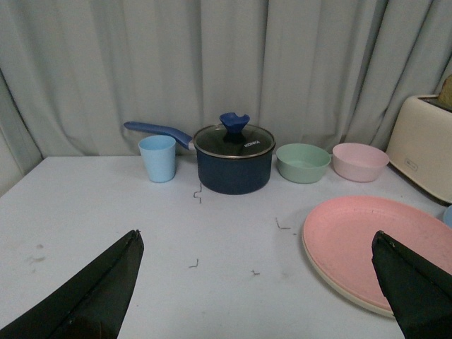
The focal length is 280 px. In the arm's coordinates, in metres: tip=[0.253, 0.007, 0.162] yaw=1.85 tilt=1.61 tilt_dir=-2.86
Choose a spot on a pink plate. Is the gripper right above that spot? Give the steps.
Pink plate: pixel (341, 227)
Spot straight below the gripper: below the image
Gap right in the image ≈ 0.195 m
Gap up in the image ≈ 0.299 m
Image right, in the arm's axes = (cos(yaw), sin(yaw)) = (cos(1.85), sin(1.85)) = (-0.276, 0.961)
Image up, in the arm's axes = (-sin(yaw), cos(yaw)) = (-0.961, -0.276)
Move = gap right · image right + gap up · image up = 0.195 · (-0.276, 0.961) + 0.299 · (-0.961, -0.276) = (-0.341, 0.105) m
New position = tip + move = (0.253, 0.007) + (-0.341, 0.105) = (-0.088, 0.112) m
Length of the move = √((-0.341)² + 0.105²) = 0.357 m
Lined up (within 0.02 m)? 0.357 ≥ 0.02, so no
